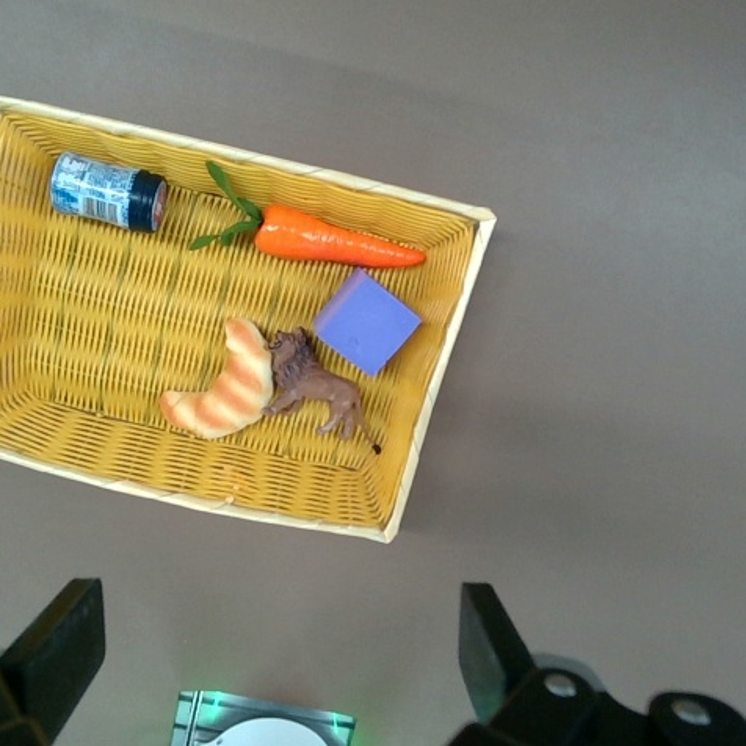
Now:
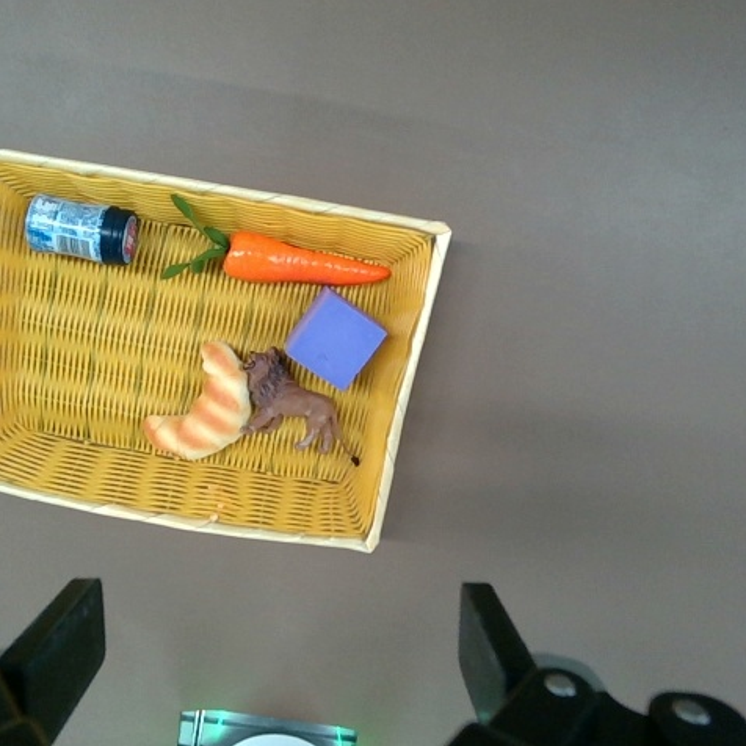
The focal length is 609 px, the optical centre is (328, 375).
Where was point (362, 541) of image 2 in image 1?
[380, 531]
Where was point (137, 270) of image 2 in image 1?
[162, 239]
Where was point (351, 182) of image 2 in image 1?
[392, 161]
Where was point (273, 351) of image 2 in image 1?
[300, 332]
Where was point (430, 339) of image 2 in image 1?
[460, 328]
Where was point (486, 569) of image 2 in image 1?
[495, 566]
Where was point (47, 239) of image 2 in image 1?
[73, 200]
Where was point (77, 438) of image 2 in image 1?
[90, 409]
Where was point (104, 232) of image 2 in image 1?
[133, 197]
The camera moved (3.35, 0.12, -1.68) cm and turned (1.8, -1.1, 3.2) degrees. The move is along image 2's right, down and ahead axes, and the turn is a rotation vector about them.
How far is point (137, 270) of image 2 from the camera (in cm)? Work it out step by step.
In image 1: (162, 239)
Lens distortion: small
With the camera's turn undone = (162, 239) rotated by (-1.8, 1.1, -3.2) degrees = (169, 269)
Disparity in x = 169 - 137 = 32 px
Pixels from centre = 169 - 328 = -159 px
Depth = (focal length · move right - pixels from centre · move ahead) / disparity = (609 · 3.35 - (-159) · (-1.68)) / 32 = (2040.15 - 267.12) / 32 = 1773.03 / 32 = 55.4 cm
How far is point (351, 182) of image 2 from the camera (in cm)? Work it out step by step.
In image 1: (392, 161)
Lens distortion: small
With the camera's turn undone = (392, 161) rotated by (-1.8, 1.1, -3.2) degrees = (392, 178)
Disparity in x = 392 - 351 = 41 px
Pixels from centre = 392 - 328 = 64 px
Depth = (focal length · move right - pixels from centre · move ahead) / disparity = (609 · 3.35 - 64 · (-1.68)) / 41 = (2040.15 - (-107.52)) / 41 = 2147.67 / 41 = 52.4 cm
